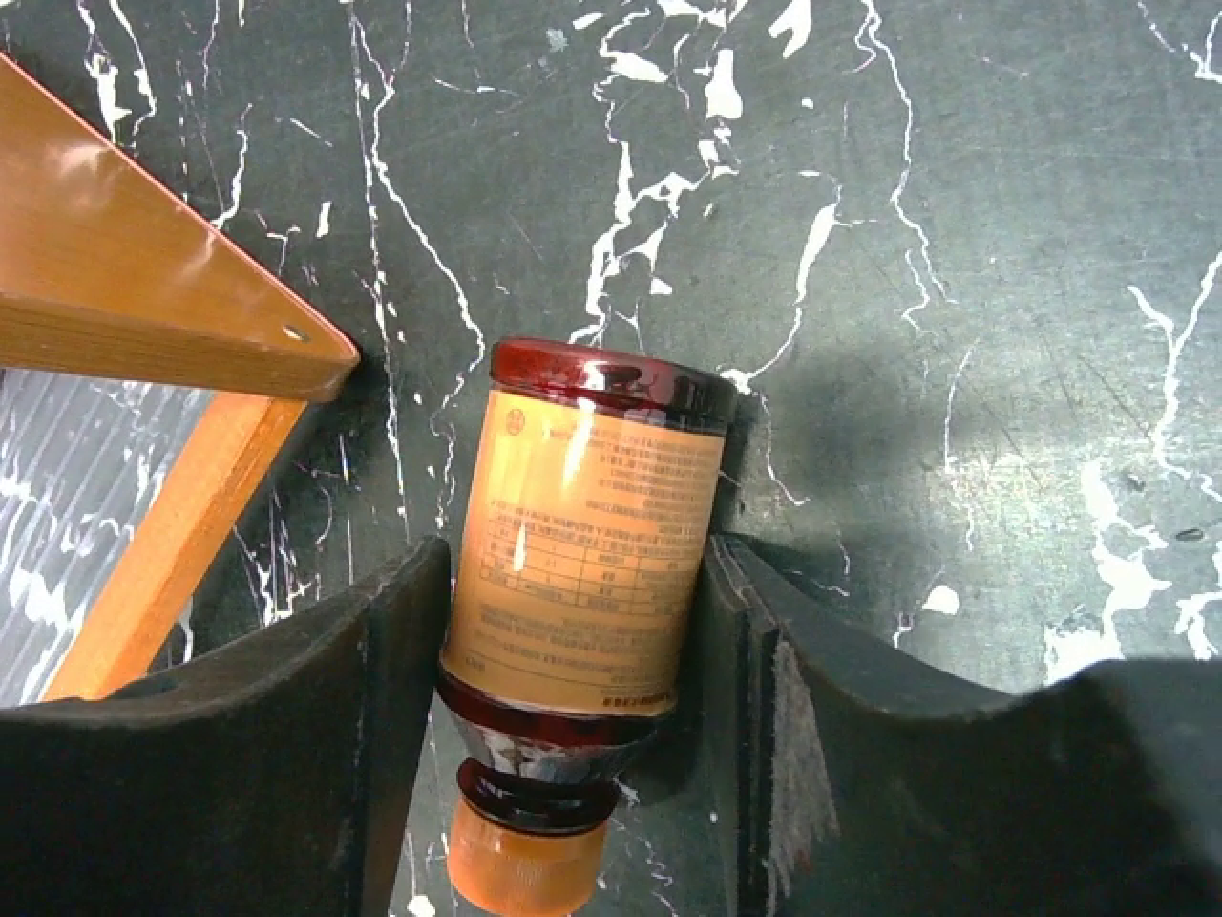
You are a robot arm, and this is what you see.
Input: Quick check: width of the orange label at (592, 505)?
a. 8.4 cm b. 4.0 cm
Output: b
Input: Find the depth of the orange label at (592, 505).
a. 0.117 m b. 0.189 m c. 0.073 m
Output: a
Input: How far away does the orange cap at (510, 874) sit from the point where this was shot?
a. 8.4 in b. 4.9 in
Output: b
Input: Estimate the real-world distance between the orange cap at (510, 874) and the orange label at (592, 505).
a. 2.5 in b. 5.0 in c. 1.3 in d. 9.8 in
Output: a
